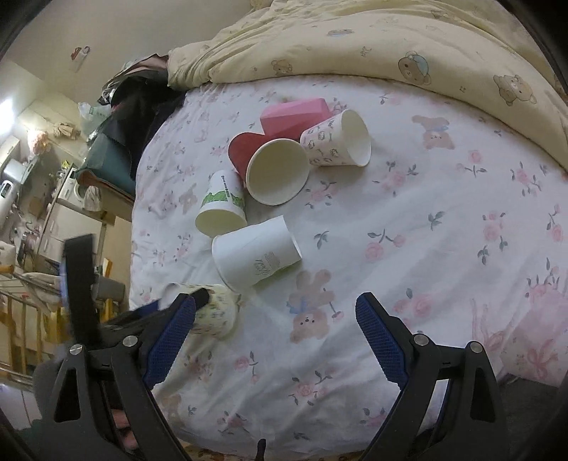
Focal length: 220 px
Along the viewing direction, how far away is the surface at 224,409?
The surface at 224,409 sits about 19.9 cm away.
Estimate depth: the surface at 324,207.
Its depth is about 25.7 cm.
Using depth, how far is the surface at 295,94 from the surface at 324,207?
25.5 cm
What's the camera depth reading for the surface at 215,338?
Close to 26.0 cm.
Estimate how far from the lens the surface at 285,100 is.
The camera is 36.6 cm from the surface at 285,100.
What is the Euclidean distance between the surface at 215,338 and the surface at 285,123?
I get 31.1 cm.
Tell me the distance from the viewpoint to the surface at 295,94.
That's 35.3 cm.
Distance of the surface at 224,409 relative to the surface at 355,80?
About 52.9 cm apart.
